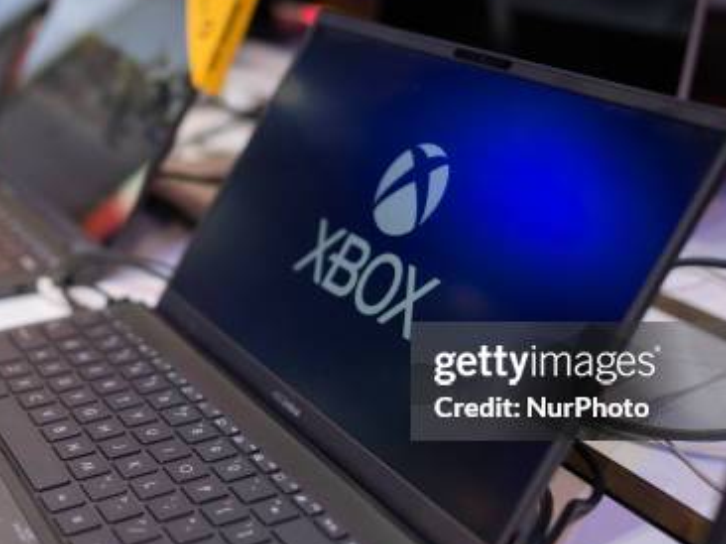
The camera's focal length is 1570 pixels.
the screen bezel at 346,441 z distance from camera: 794 millimeters
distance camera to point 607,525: 789 millimeters
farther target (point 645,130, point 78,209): point 78,209
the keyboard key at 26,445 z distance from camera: 813 millimeters
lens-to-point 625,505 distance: 803 millimeters
